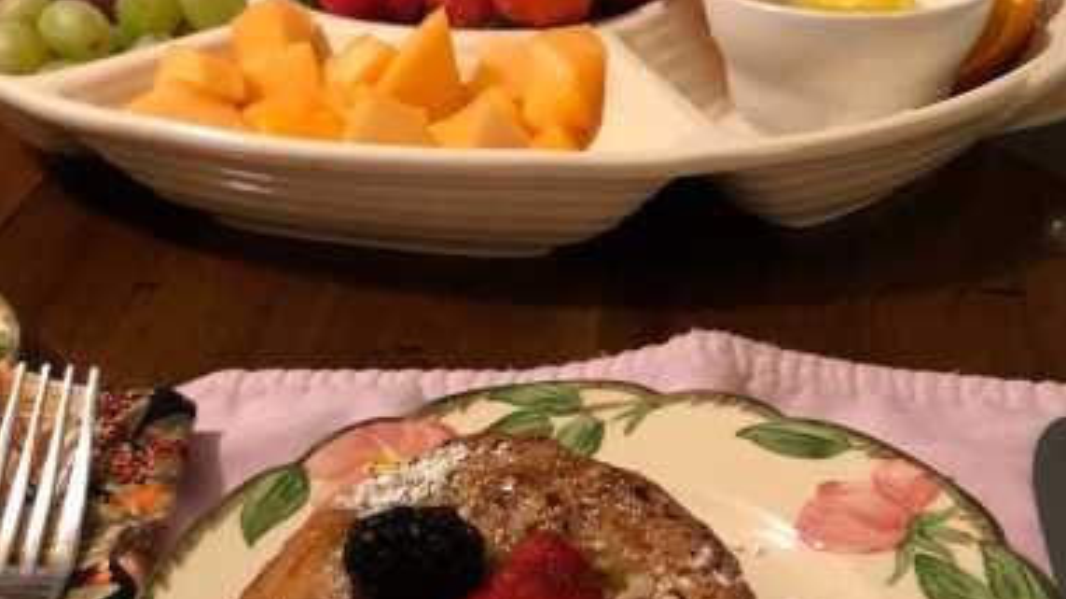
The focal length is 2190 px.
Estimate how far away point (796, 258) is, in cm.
72.0
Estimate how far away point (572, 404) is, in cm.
60.9
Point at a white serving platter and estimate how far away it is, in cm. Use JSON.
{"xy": [521, 186], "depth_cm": 69.1}
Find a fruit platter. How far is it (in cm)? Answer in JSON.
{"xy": [510, 26], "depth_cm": 82.6}
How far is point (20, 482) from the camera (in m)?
0.60
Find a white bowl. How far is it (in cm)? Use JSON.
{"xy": [843, 40], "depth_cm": 73.8}
